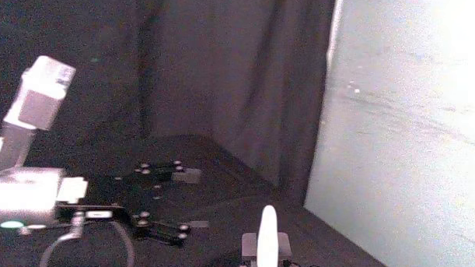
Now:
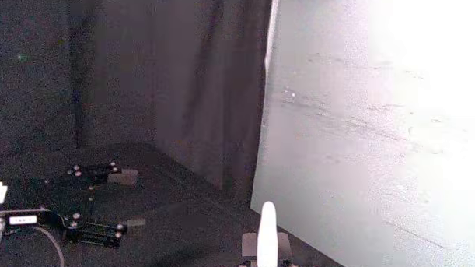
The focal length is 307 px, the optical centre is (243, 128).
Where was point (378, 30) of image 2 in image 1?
[463, 21]
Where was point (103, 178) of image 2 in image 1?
[168, 176]
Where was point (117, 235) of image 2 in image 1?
[182, 235]
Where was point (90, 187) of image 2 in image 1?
[156, 185]
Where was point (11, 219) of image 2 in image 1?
[90, 213]
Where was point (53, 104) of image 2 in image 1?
[122, 98]
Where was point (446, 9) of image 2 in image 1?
out of view
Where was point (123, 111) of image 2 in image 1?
[185, 104]
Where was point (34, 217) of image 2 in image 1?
[109, 212]
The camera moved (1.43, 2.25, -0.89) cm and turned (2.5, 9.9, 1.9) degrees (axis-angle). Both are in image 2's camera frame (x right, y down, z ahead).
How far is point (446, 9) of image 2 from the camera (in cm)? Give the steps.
Match in image 1: out of view, so can't triangulate
Depth by eye ≈ 56.9 cm
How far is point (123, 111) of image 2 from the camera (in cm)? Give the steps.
Match in image 1: (185, 104)
Lens distortion: small
Corrected for the turn = (185, 104) rotated by (-2.5, -9.9, -1.9) degrees = (127, 120)
Shift in y = 120 - 111 = 9 px, too small to triangulate
Depth by eye ≈ 77.8 cm
